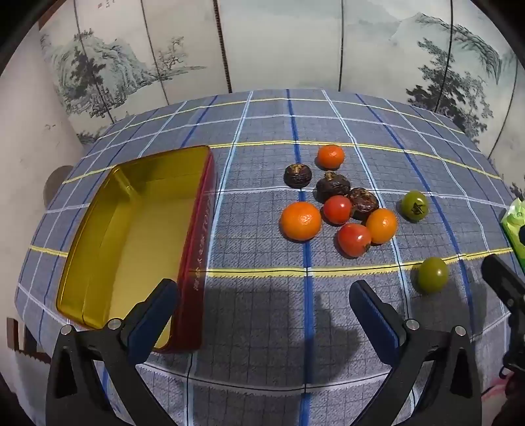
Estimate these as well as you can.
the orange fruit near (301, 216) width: 40 mm
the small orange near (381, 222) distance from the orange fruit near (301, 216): 83 mm
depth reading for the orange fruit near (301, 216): 185 mm
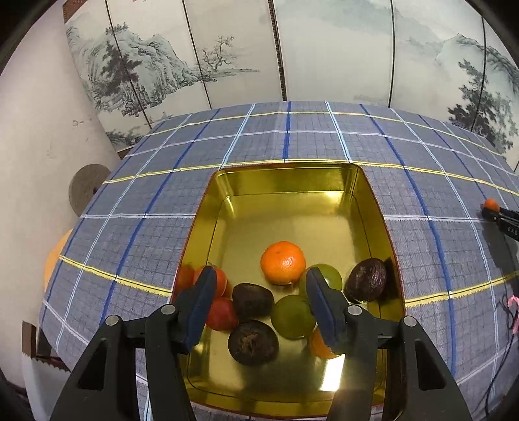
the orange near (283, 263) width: 38 mm
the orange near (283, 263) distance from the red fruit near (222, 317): 68 mm
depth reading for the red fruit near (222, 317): 146 mm
